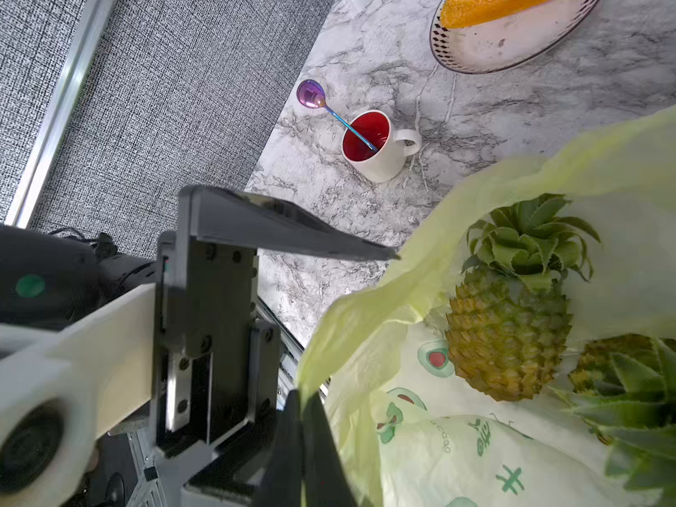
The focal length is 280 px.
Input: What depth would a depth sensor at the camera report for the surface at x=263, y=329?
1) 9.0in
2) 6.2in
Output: 2
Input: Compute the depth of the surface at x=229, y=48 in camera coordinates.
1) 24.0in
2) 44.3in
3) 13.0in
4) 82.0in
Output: 1
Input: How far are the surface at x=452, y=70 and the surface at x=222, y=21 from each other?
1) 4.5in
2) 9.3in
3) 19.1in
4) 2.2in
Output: 3
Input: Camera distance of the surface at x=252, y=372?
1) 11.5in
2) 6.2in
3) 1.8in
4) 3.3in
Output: 2
